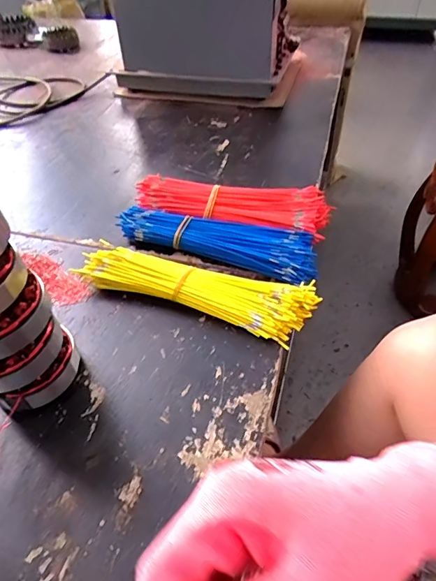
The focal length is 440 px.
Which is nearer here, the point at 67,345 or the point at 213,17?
the point at 67,345

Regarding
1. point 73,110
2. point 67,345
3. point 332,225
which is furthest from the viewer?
point 332,225

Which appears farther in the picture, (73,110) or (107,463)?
(73,110)

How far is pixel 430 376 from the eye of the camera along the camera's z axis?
41.0cm

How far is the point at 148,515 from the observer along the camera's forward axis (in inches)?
13.56

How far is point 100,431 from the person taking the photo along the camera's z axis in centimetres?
39.6

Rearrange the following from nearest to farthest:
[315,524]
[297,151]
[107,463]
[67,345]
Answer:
[315,524], [107,463], [67,345], [297,151]

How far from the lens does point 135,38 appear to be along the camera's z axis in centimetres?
83.5

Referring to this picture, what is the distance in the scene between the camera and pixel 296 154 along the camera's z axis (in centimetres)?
73.7

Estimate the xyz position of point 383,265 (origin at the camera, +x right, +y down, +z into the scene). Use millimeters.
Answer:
(470, -70, 1240)

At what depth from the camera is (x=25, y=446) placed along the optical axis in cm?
38.8

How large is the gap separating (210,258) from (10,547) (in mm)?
343

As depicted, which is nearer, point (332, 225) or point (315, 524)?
point (315, 524)

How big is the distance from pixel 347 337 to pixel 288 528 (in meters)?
1.01

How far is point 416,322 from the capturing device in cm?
44.6

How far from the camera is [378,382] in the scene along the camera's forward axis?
0.46 metres

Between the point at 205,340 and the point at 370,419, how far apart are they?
0.19 metres

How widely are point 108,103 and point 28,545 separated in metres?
0.79

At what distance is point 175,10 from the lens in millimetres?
790

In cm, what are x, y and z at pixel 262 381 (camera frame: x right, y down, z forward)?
(4.2, 8.7, 41.9)

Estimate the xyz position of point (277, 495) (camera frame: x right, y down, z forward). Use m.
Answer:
(0.022, 0.077, 0.164)

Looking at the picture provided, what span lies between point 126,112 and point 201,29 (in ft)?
0.67

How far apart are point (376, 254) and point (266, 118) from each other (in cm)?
62.9
